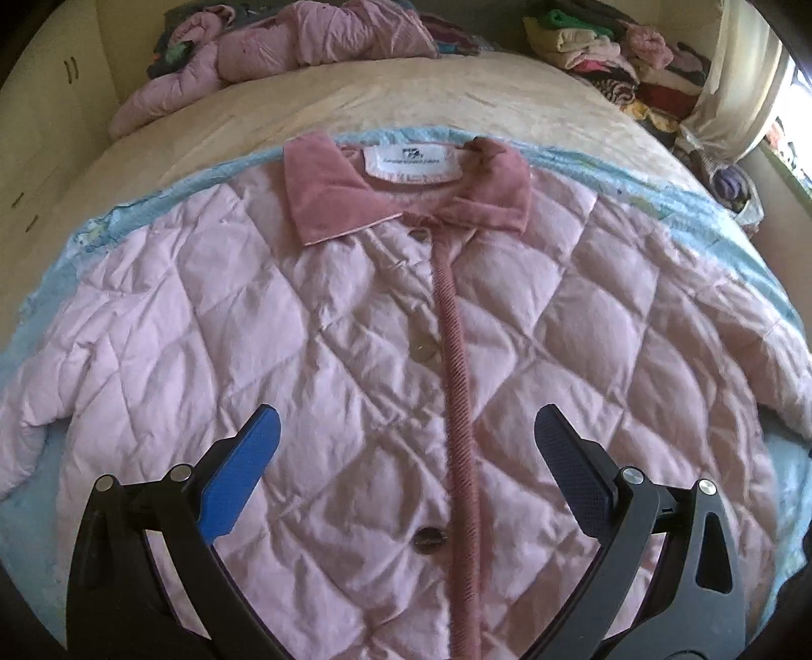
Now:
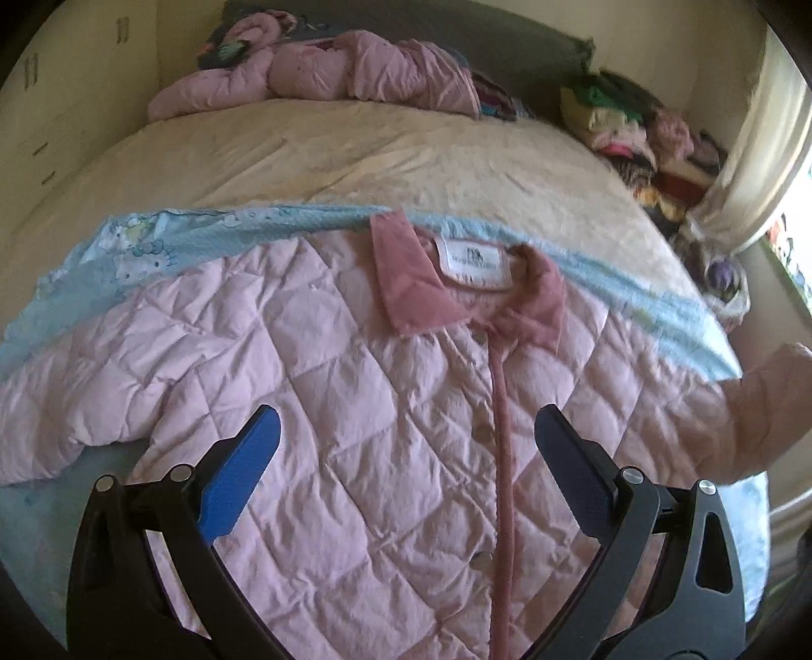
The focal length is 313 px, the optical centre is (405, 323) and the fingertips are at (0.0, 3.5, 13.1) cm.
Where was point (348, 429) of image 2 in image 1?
[244, 362]
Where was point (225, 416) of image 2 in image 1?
[131, 368]
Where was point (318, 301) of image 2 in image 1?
[227, 233]
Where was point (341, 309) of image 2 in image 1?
[251, 236]
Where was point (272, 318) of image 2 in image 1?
[183, 262]
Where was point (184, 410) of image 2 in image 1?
[96, 370]
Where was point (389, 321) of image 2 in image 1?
[296, 232]
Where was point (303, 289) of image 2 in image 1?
[213, 226]
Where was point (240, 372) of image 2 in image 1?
[145, 320]
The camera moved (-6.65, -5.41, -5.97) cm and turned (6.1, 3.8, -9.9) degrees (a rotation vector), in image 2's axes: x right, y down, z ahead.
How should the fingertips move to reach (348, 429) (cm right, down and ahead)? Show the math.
In image 1: (244, 362)
Lens distortion: too large to triangulate
Depth by eye ≈ 21.5 cm
Right of the camera ≈ -4.1 cm
Down from the camera ≈ 7.6 cm
Offset = (right, down, depth) − fingertips = (-4.1, 7.6, 21.5) − (0.0, 3.5, 13.1) = (-4.1, 4.1, 8.4) cm
Between the fingers? no
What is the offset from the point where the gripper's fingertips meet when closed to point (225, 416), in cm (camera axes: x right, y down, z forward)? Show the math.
In image 1: (131, 368)
Lens distortion: too large to triangulate
Depth by eye ≈ 19.1 cm
Right of the camera ≈ -12.9 cm
Down from the camera ≈ 6.6 cm
Offset = (right, down, depth) − fingertips = (-12.9, 6.6, 19.1) − (0.0, 3.5, 13.1) = (-12.9, 3.1, 6.0) cm
Between the fingers? no
